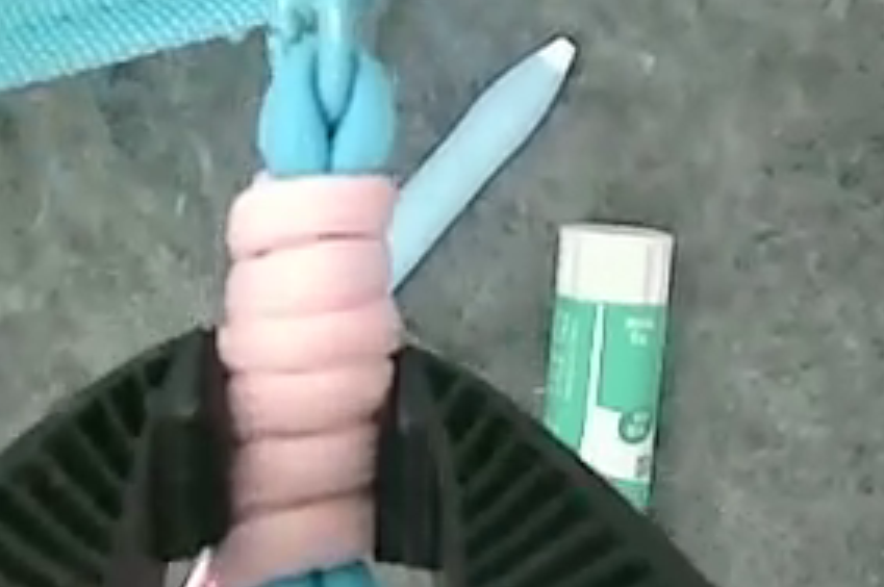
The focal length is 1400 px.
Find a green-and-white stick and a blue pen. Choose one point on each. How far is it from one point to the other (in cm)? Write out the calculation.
Green-and-white stick: pixel (610, 354), depth ≈ 24.2 cm
Blue pen: pixel (479, 167), depth ≈ 25.1 cm
Difference in the image plane ≈ 3.9 cm
Depth difference = 25.1 − 24.2 = 0.9 cm
Distance = √(difference in the image plane² + depth difference²) = √(3.9² + 0.9²) = 4.0 cm
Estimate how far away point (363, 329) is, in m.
0.132
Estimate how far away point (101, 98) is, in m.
0.253
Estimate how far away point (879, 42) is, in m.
0.258
